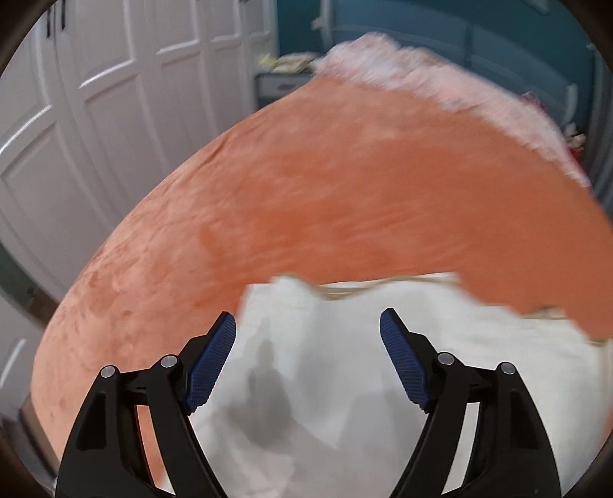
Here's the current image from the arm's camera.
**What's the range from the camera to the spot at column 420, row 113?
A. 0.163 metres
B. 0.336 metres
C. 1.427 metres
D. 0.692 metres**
D. 0.692 metres

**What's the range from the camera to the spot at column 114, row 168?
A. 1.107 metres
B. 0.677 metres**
B. 0.677 metres

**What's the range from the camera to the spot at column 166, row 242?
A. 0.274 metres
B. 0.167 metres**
A. 0.274 metres

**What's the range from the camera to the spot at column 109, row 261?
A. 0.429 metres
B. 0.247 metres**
B. 0.247 metres

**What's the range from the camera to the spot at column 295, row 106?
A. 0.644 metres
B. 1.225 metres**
A. 0.644 metres

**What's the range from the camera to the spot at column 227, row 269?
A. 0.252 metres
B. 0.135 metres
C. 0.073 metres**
A. 0.252 metres

